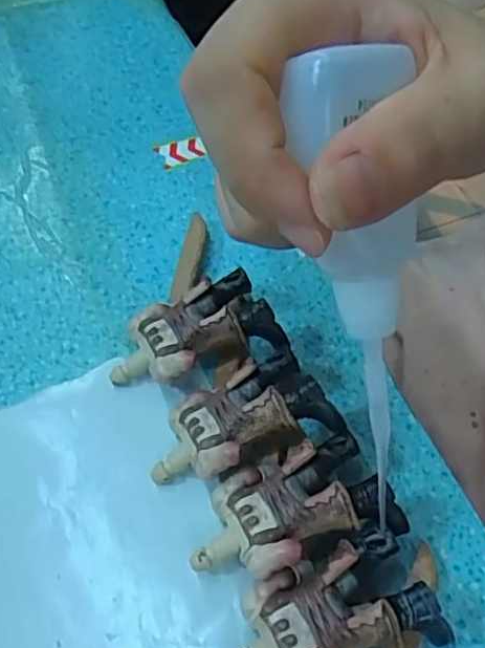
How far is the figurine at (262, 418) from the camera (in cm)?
20.7
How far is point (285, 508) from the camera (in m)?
0.180
